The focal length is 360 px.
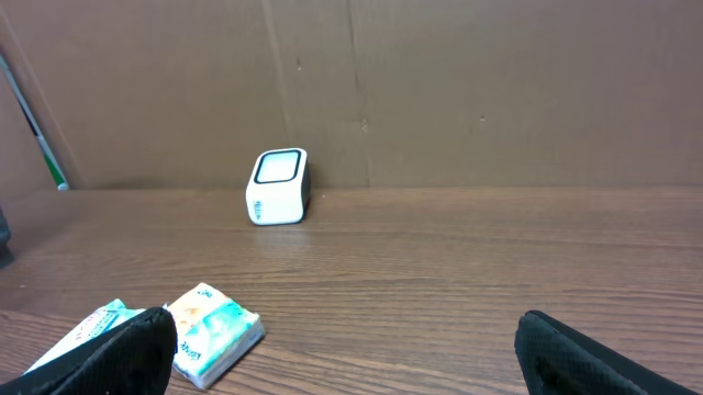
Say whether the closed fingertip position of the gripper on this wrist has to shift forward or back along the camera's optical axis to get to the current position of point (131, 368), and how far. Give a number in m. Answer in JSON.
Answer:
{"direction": "back", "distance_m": 0.018}

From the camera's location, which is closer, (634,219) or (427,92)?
(634,219)

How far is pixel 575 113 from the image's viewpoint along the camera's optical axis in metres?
0.521

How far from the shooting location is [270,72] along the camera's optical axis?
627 millimetres

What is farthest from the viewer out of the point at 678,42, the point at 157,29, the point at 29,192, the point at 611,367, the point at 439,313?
the point at 29,192

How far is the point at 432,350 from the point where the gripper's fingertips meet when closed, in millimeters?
252

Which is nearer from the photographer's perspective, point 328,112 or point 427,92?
point 427,92

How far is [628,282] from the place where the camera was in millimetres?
358

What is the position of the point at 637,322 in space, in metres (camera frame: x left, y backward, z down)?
(-0.257, -0.313, 0.112)

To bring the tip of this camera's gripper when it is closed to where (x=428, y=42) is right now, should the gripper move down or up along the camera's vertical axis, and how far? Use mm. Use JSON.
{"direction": "up", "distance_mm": 267}

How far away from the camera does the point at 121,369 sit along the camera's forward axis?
0.074 metres

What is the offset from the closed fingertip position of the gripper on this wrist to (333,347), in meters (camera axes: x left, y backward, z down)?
(0.014, -0.235, 0.106)

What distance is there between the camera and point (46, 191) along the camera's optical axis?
0.909m

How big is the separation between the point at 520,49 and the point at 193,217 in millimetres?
594

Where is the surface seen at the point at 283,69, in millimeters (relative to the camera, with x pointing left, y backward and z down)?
(112, -617, -220)

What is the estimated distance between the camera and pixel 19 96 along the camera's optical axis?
33.00 inches

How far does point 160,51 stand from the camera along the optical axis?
0.673m

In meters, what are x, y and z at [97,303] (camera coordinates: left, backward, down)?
(0.312, -0.438, 0.133)

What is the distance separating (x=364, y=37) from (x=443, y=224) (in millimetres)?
313

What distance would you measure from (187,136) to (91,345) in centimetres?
74.7

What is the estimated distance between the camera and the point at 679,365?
271mm

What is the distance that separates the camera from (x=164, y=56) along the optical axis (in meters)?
0.676

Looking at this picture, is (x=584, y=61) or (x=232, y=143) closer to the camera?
(x=584, y=61)

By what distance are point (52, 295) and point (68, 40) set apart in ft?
1.821

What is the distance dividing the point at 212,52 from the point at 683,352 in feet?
2.415

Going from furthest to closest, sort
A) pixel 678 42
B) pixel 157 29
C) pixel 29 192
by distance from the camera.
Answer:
pixel 29 192 → pixel 157 29 → pixel 678 42

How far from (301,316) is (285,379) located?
75 mm
